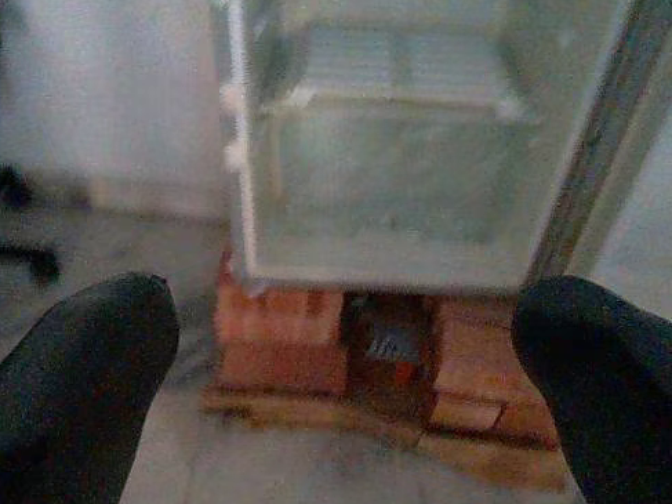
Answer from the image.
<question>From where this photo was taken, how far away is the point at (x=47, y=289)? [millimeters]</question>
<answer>That's 1087 mm.</answer>
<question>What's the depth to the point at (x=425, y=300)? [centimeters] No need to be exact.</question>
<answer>Approximately 98 cm.</answer>
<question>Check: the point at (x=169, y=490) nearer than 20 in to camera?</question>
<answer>no</answer>
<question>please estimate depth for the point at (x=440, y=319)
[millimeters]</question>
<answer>It's roughly 860 mm from the lens.</answer>
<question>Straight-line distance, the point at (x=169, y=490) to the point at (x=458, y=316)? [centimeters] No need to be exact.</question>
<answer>Around 50 cm.</answer>
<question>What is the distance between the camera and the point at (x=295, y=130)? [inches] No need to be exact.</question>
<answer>Estimated at 31 in.</answer>
